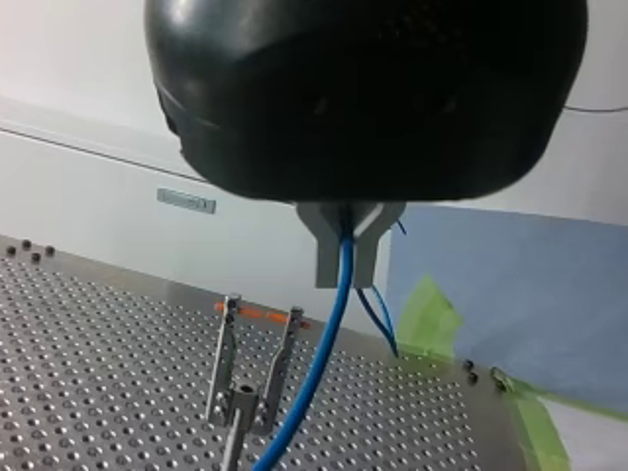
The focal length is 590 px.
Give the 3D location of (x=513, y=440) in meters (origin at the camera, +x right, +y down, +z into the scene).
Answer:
(0.178, 0.183, 0.534)

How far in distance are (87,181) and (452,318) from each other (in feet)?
2.606

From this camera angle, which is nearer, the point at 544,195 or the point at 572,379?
the point at 572,379

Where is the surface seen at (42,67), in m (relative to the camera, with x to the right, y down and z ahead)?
(-0.627, -0.387, 1.377)

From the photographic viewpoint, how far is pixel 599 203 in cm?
123.9

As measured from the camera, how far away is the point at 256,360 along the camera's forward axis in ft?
1.846

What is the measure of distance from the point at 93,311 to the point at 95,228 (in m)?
0.654

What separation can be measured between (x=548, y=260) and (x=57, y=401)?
79.7 cm

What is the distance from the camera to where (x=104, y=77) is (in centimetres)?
136.5

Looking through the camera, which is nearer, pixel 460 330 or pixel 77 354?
pixel 77 354

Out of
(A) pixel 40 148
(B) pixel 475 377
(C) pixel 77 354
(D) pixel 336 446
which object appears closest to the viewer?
(D) pixel 336 446

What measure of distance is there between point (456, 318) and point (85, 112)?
3.474 feet

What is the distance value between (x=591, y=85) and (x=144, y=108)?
3.102 ft

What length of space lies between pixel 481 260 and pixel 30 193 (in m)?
0.876

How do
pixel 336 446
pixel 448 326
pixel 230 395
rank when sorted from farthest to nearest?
pixel 448 326, pixel 336 446, pixel 230 395

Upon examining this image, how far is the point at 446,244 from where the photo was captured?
3.315ft

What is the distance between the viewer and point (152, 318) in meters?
0.593

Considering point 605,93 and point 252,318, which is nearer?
point 252,318

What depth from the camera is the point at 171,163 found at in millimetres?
1148

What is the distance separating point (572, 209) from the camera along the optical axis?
124.4 centimetres

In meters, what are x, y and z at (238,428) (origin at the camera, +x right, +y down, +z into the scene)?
(-0.035, 0.090, 0.275)

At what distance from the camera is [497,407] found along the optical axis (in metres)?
0.589

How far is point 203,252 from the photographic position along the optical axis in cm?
117.2
